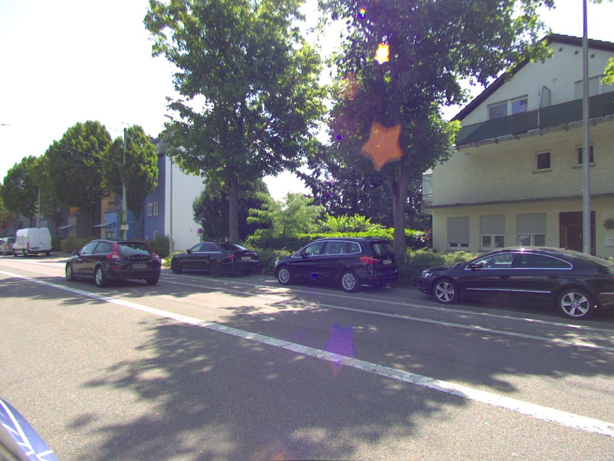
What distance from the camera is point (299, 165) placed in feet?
68.4

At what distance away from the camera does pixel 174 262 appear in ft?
36.3

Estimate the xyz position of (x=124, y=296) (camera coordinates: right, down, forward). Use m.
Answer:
(-4.48, 1.57, 9.56)

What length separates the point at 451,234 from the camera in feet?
66.6

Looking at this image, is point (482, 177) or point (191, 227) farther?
point (191, 227)

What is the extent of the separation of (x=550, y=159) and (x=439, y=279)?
45.1ft

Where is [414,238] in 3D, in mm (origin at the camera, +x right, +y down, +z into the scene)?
(5531, 397, 19446)

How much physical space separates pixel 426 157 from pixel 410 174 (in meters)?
1.10

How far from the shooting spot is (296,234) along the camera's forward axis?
901 inches

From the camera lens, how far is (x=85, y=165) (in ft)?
125

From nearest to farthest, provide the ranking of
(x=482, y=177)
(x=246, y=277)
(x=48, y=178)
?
(x=246, y=277), (x=482, y=177), (x=48, y=178)

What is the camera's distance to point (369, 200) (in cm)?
3758

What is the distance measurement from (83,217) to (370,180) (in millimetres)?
30271

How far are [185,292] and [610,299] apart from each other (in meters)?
9.79

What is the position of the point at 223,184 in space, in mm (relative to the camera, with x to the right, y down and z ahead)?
(-5145, -2789, 23980)

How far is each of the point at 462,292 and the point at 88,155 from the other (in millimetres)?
39918

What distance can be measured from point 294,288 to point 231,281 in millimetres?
3561

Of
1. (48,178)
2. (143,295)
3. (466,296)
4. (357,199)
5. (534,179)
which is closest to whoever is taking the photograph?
(466,296)

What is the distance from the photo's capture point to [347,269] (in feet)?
38.2

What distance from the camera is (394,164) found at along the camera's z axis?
42.2 ft

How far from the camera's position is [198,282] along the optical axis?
13765mm

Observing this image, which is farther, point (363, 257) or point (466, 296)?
point (363, 257)

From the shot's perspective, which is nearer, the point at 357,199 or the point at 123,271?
the point at 123,271
